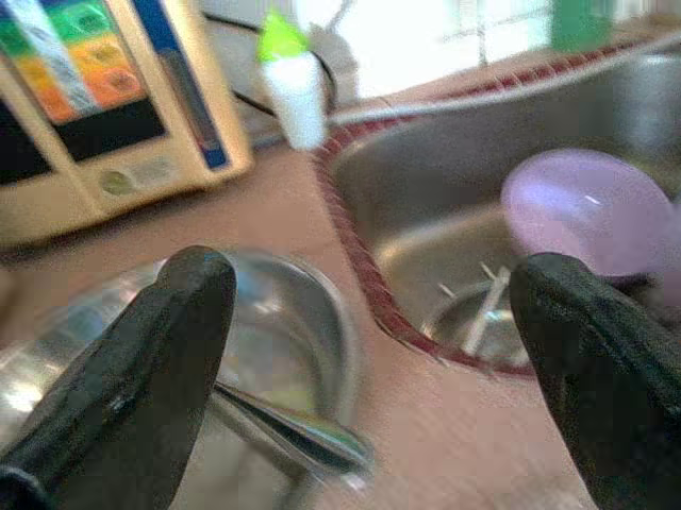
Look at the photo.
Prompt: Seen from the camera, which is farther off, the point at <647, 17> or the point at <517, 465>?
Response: Looks like the point at <647, 17>.

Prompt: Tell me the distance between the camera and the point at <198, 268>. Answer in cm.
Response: It's 8.7cm away.

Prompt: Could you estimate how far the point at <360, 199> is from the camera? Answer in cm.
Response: I'd estimate 42.1cm.

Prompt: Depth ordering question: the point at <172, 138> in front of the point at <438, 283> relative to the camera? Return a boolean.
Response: True

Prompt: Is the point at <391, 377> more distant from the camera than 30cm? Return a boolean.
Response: False

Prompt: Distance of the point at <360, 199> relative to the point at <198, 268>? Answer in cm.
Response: It's about 34.2cm.

